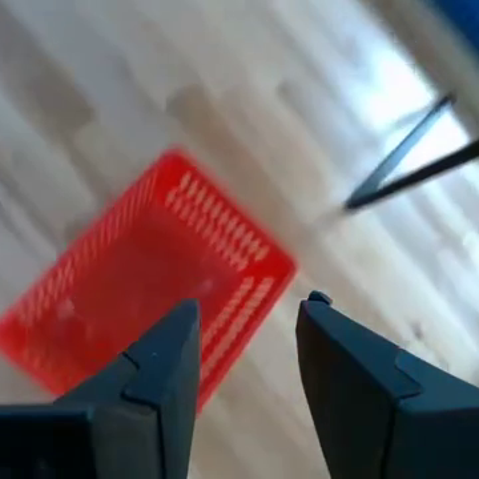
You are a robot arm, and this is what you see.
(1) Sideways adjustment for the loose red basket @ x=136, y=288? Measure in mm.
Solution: left 61
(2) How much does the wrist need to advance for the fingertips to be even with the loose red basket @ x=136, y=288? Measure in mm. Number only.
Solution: 168
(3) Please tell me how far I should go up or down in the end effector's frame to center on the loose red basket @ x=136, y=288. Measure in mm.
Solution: down 78
